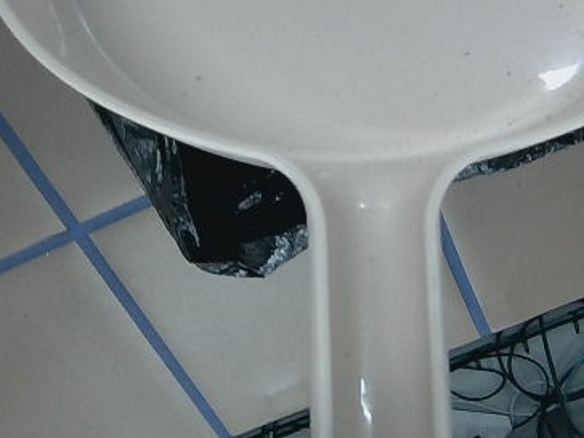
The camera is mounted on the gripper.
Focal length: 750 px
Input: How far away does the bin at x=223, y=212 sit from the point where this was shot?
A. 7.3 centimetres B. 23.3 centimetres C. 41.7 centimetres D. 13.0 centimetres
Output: C.
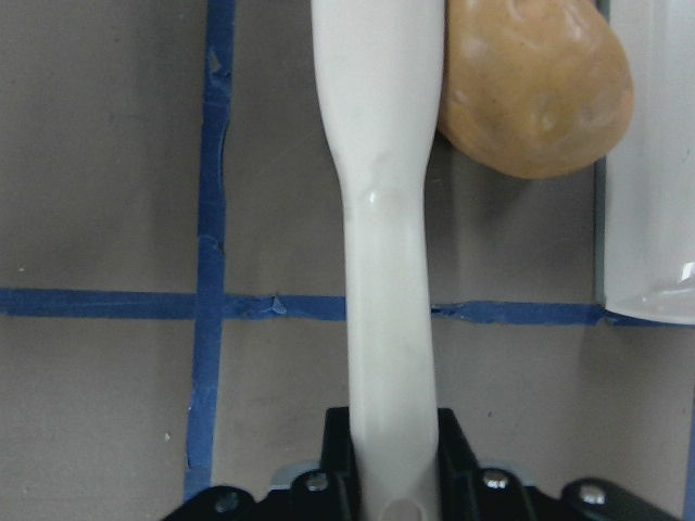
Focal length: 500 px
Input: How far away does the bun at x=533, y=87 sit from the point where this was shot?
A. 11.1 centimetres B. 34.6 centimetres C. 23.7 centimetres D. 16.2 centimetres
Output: D.
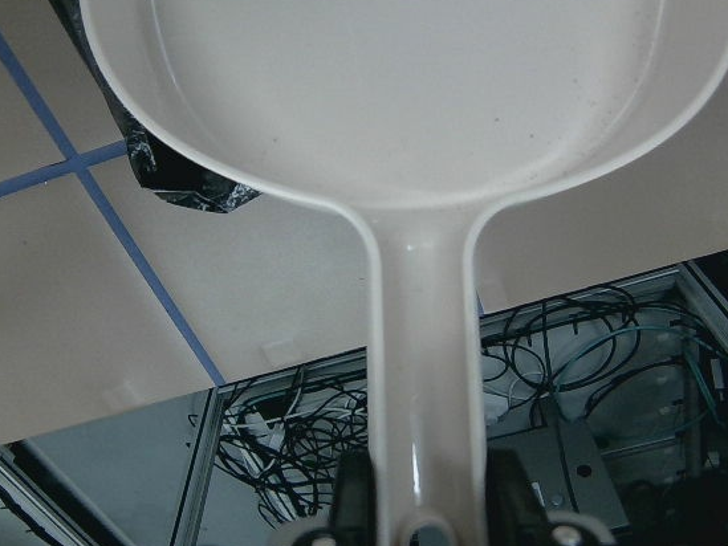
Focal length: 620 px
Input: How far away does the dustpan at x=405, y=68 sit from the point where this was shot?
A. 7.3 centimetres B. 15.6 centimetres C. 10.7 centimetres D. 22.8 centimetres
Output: D.
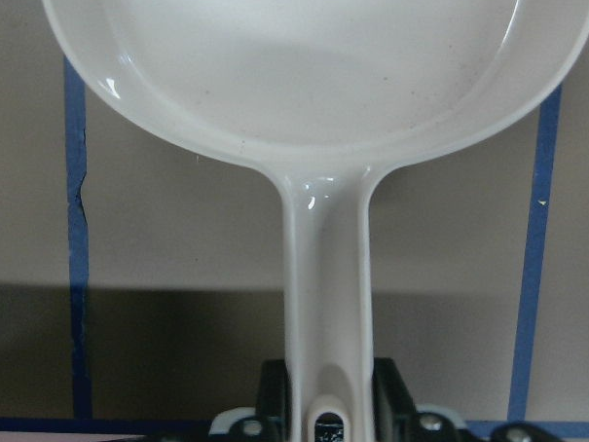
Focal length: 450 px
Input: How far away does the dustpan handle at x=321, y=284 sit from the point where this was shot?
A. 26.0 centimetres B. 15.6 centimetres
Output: B.
